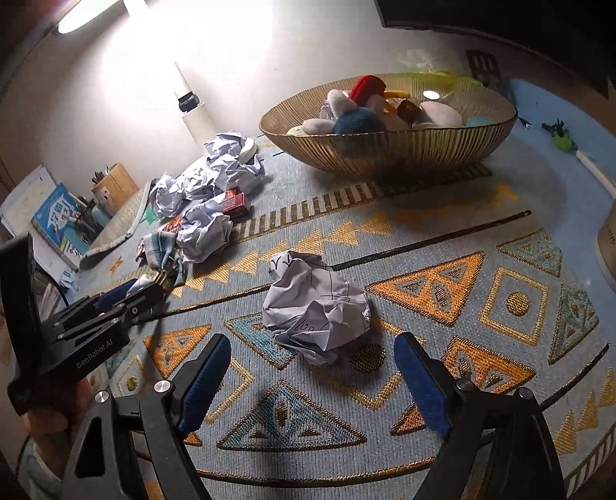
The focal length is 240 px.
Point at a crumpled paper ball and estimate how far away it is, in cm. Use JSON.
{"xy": [316, 307], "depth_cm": 10.7}
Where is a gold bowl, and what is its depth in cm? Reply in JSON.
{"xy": [389, 150], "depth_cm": 12.8}
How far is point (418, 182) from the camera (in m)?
0.190
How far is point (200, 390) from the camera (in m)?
0.074
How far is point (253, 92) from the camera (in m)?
0.336
